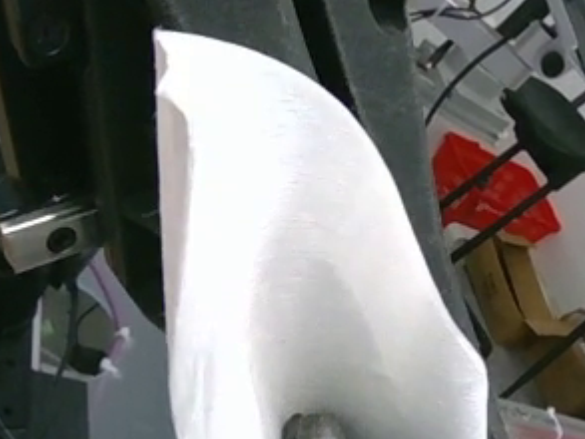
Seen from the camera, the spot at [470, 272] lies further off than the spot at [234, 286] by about 112 inches.
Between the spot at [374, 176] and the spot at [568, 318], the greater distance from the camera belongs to the spot at [568, 318].
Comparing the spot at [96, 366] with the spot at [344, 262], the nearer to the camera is the spot at [344, 262].
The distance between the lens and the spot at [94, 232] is 7 inches.
